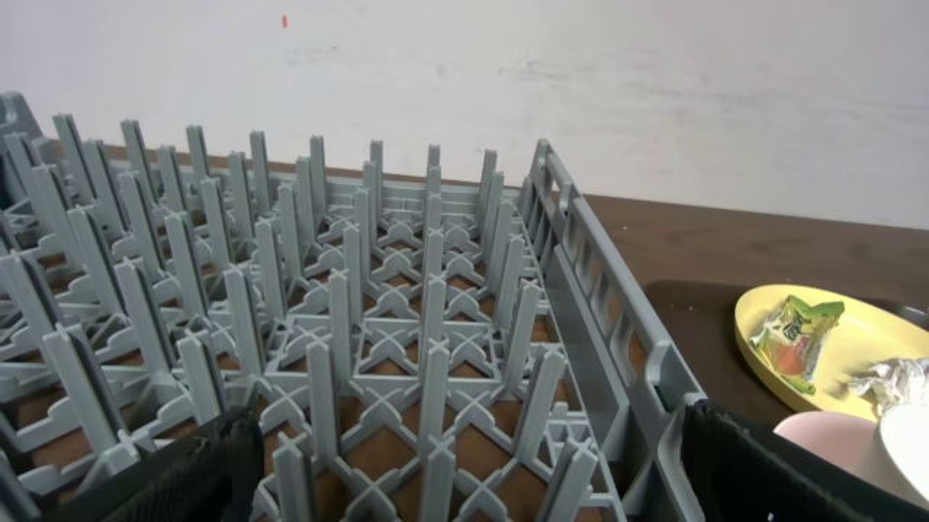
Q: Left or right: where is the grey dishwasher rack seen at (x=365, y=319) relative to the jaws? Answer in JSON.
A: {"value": "left"}
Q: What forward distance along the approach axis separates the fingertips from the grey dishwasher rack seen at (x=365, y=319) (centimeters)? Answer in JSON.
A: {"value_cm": 21.9}
